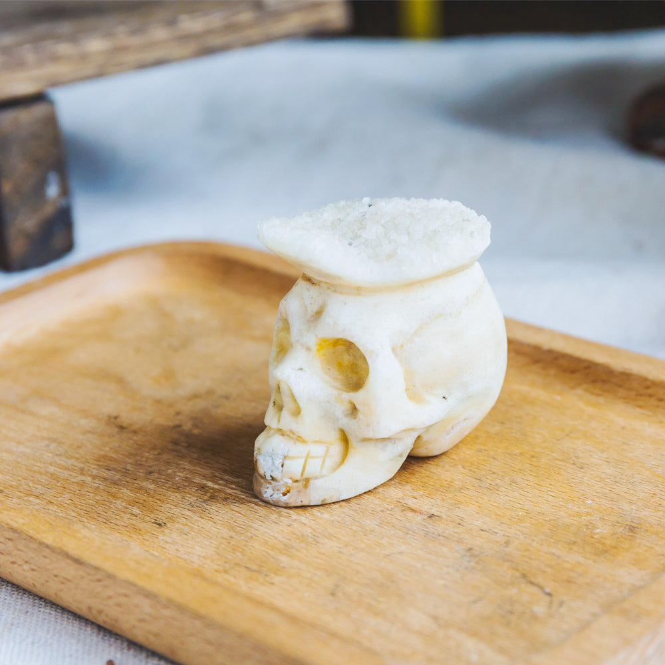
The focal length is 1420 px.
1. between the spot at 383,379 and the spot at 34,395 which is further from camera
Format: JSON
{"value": "spot at 34,395"}
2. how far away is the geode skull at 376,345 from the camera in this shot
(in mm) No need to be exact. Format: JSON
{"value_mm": 299}
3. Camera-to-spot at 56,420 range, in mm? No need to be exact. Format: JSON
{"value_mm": 349}
